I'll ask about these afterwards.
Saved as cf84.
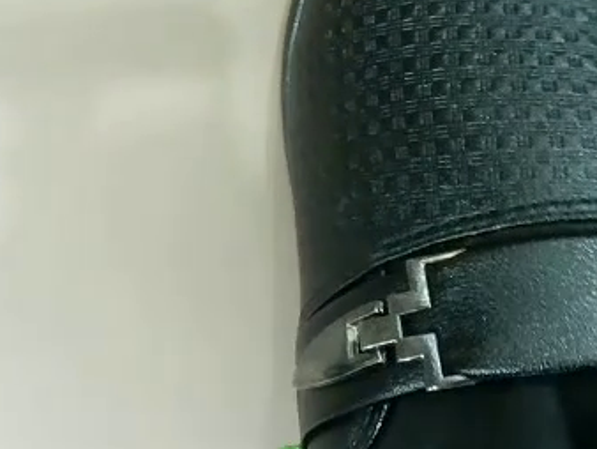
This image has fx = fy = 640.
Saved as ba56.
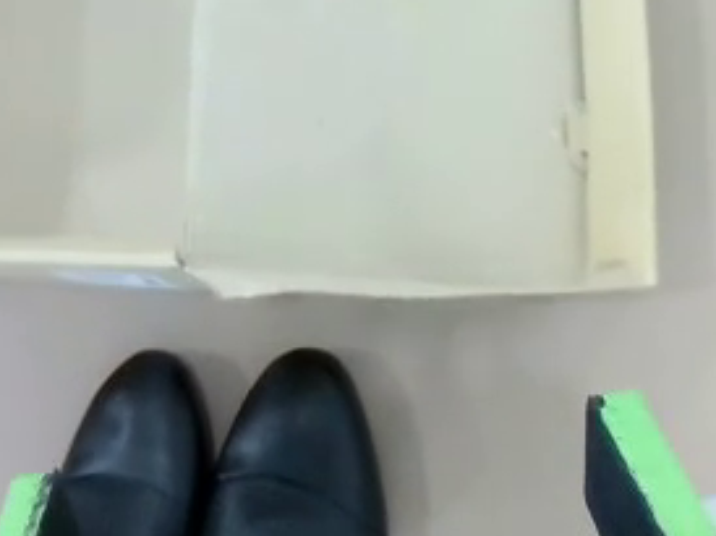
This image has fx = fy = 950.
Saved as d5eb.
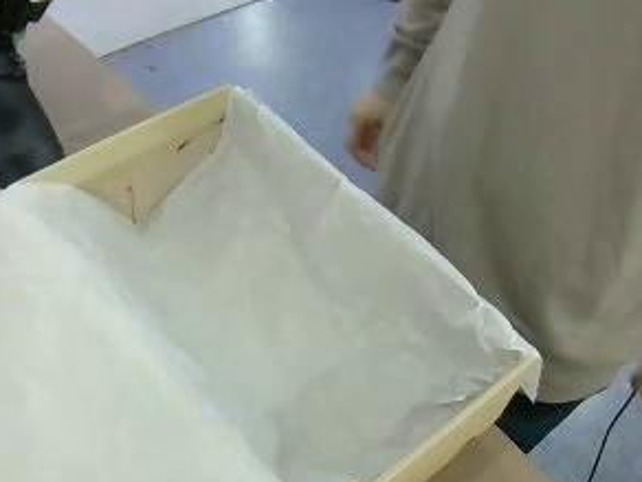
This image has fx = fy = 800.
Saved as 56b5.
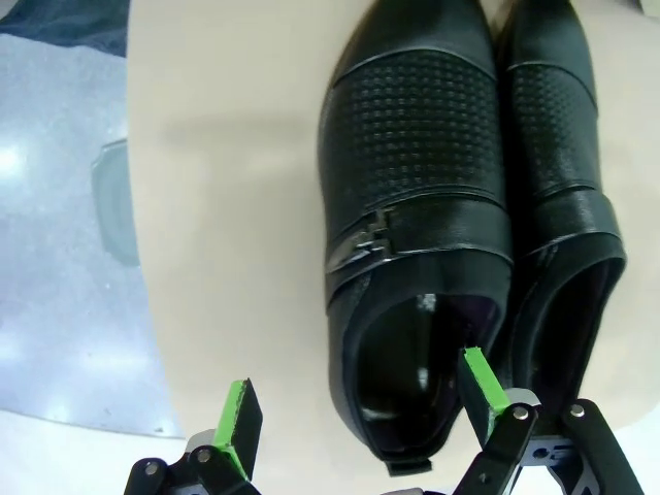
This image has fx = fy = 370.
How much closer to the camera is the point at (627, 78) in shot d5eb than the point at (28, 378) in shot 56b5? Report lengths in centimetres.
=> 75.0 centimetres.
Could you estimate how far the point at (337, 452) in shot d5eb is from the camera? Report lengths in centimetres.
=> 57.7 centimetres.
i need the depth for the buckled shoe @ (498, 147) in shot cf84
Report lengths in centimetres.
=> 10.4 centimetres.
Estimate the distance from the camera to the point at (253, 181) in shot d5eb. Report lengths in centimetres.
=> 65.9 centimetres.
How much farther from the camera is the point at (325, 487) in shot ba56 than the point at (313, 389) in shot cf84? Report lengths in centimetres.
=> 33.2 centimetres.
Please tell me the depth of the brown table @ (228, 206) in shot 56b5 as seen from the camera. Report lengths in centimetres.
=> 21.5 centimetres.
